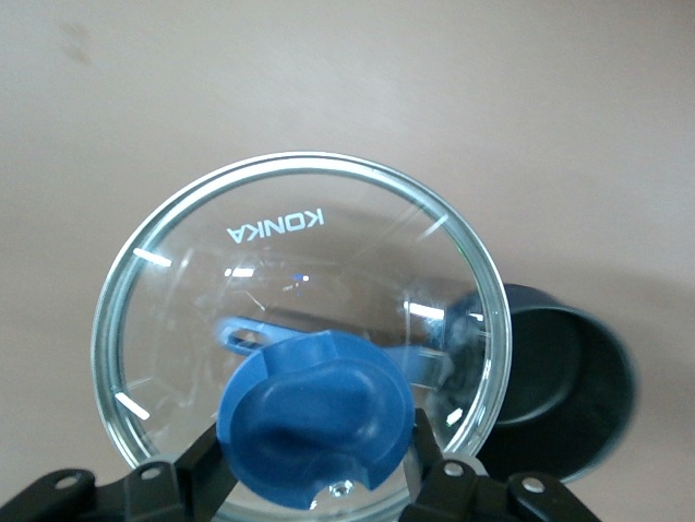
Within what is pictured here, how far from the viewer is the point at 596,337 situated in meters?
0.363

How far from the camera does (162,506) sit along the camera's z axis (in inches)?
3.58

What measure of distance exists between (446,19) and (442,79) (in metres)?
0.048

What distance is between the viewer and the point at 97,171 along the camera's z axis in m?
0.397

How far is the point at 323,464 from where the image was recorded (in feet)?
0.433

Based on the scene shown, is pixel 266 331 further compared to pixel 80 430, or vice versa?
pixel 80 430

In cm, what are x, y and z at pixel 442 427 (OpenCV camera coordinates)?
(4.5, 7.9, 19.8)

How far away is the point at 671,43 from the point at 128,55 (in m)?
0.472

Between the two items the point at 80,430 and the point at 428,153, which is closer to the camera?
the point at 428,153

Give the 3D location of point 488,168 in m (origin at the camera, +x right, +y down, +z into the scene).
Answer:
(0.129, -0.085, 0.388)

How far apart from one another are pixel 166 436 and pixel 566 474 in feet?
1.104

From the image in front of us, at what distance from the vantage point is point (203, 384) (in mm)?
207

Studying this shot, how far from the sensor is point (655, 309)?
411 mm

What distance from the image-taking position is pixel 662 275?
0.404 metres

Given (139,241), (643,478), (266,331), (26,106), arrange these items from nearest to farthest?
(139,241)
(266,331)
(26,106)
(643,478)

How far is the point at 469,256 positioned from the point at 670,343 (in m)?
0.371

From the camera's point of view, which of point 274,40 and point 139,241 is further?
point 274,40

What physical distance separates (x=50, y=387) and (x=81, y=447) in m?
0.076

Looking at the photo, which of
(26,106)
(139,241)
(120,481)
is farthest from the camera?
(26,106)

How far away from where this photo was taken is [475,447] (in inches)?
7.55

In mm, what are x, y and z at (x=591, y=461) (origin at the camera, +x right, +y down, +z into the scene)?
(209, 172, 356)

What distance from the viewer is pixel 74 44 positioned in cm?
37.4
